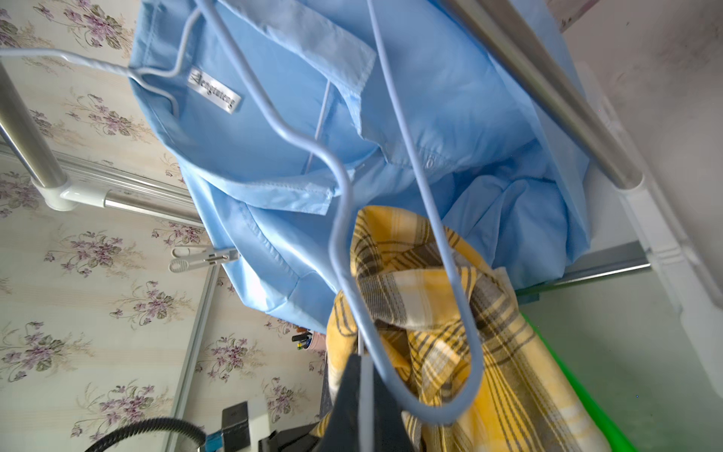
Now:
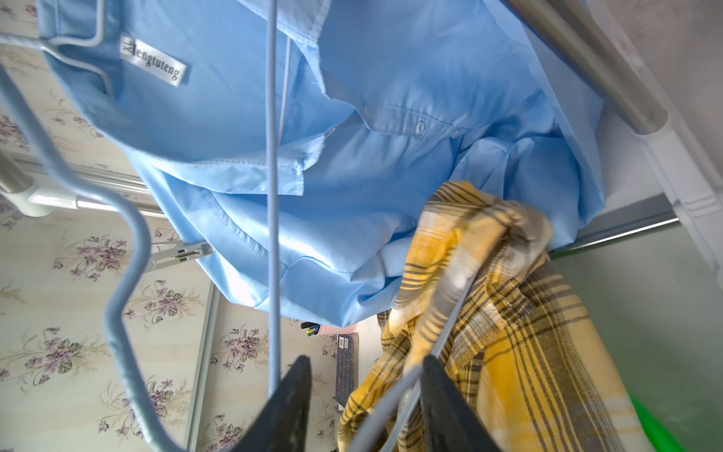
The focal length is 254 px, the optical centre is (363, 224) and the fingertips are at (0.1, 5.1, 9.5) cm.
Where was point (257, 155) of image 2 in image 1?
[296, 180]
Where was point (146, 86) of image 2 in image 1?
[204, 110]
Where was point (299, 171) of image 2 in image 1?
[330, 196]
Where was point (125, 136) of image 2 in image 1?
[189, 154]
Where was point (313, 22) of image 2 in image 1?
[358, 78]
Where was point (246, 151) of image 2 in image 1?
[285, 175]
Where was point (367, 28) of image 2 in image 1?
[395, 79]
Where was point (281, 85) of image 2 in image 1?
[316, 119]
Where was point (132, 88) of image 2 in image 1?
[192, 111]
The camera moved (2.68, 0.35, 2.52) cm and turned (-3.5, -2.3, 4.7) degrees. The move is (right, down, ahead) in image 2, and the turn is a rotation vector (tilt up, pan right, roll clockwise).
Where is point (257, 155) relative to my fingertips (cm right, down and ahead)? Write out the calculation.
In image 1: (296, 180)
Lens distortion: small
With the camera's turn undone = (296, 180) rotated by (3.5, 2.3, -4.7) degrees = (302, 170)
Disparity in x = 302 - 257 = 45 px
Pixels from centre = 302 - 363 = -61 px
Depth = (focal length · move right - pixels from centre · move ahead) / disparity = (254 · 2.68 - (-61) · 2.52) / 45 = (680.72 - (-153.72)) / 45 = 834.44 / 45 = 18.5 cm
Right of the camera ≈ -7.8 cm
Down from the camera ≈ -4.7 cm
From the fingertips = (right, down, depth) - fingertips = (-7.8, -4.7, 18.5) - (0.1, 5.1, 9.5) = (-7.9, -9.8, 9.0) cm
Between the fingers? no
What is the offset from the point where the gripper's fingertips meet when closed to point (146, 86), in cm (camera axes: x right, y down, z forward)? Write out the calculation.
In image 1: (204, 110)
Lens distortion: small
With the camera's turn undone = (204, 110) rotated by (3.5, 2.3, -4.7) degrees = (204, 107)
Disparity in x = 204 - 146 = 58 px
Pixels from centre = 204 - 363 = -159 px
Depth = (focal length · move right - pixels from centre · move ahead) / disparity = (254 · 2.68 - (-159) · 2.52) / 58 = (680.72 - (-400.68)) / 58 = 1081.4 / 58 = 18.6 cm
Right of the camera ≈ -16.0 cm
Down from the camera ≈ -9.5 cm
From the fingertips = (right, down, depth) - fingertips = (-16.0, -9.5, 18.6) - (0.1, 5.1, 9.5) = (-16.1, -14.6, 9.1) cm
Between the fingers? no
